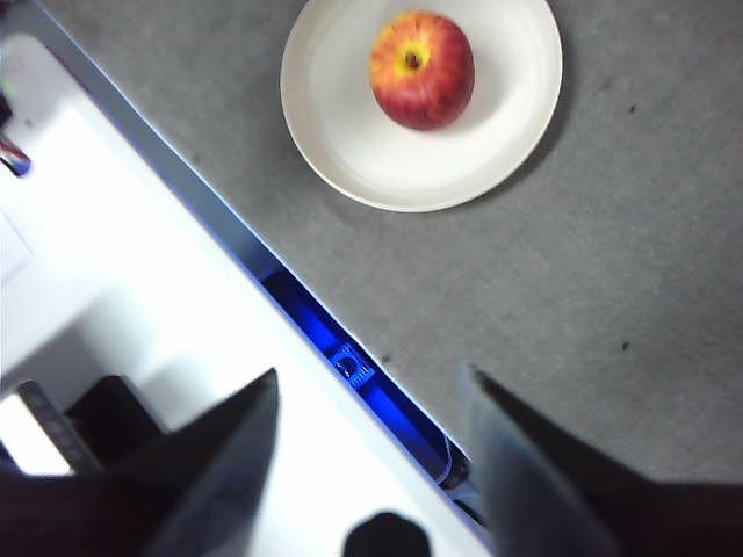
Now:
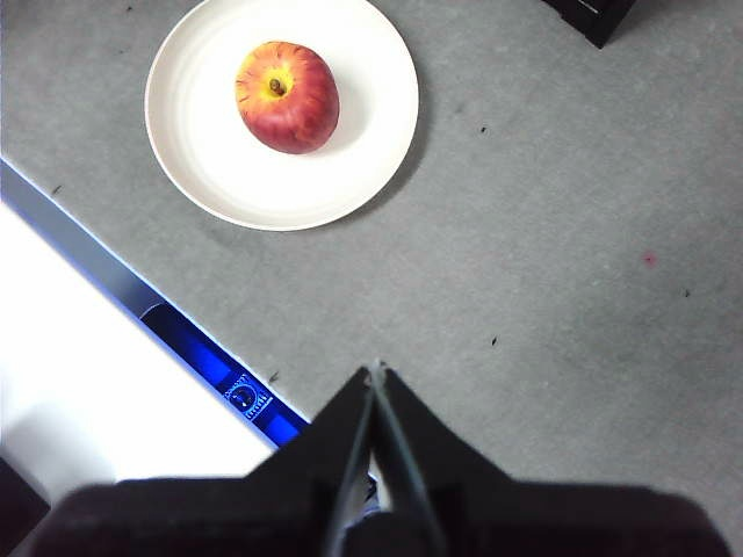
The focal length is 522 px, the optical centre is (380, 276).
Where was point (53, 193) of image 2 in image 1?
[194, 162]
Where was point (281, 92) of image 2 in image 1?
[416, 65]
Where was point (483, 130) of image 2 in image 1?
[632, 110]
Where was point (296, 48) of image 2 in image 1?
[435, 18]
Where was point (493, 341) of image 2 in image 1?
[624, 346]
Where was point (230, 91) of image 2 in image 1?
[364, 64]
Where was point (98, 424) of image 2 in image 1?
[222, 382]
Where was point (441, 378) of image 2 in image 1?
[561, 378]
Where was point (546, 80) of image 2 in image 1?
[713, 56]
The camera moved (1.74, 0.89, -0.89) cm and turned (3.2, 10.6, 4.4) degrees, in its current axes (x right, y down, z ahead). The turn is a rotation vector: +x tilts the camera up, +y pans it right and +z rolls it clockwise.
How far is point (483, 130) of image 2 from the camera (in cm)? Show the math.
Match in image 1: (632, 110)
Lens distortion: small
Corrected for the turn = (632, 110) rotated by (-3.2, -10.6, -4.4) degrees = (508, 137)
Disparity in x = 508 − 483 = 25 px
Pixels from centre = 508 − 380 = 128 px
Depth = (focal length × move right − pixels from centre × move ahead) / disparity = (522 × 1.74 − 128 × (-0.89)) / 25 = (908.28 − (-113.92)) / 25 = 1022.2 / 25 = 40.9 cm
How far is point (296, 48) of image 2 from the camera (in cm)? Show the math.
Match in image 1: (435, 18)
Lens distortion: small
Corrected for the turn = (435, 18) rotated by (-3.2, -10.6, -4.4) degrees = (320, 53)
Disparity in x = 320 − 296 = 24 px
Pixels from centre = 320 − 380 = -60 px
Depth = (focal length × move right − pixels from centre × move ahead) / disparity = (522 × 1.74 − (-60) × (-0.89)) / 24 = (908.28 − 53.4) / 24 = 854.88 / 24 = 35.6 cm
